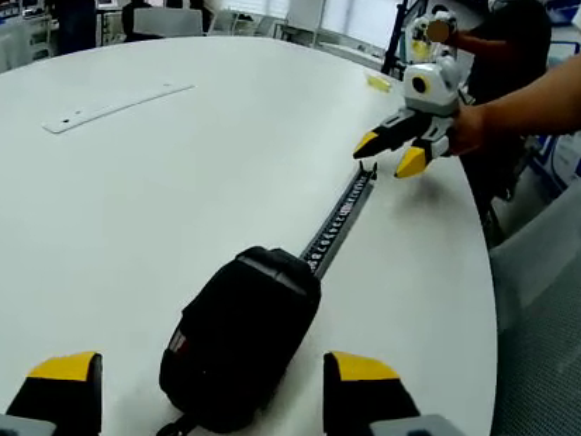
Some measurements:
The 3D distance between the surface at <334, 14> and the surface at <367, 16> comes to 0.67 meters.
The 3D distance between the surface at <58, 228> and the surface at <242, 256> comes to 0.18 meters.
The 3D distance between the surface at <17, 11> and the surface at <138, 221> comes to 6.20 meters.
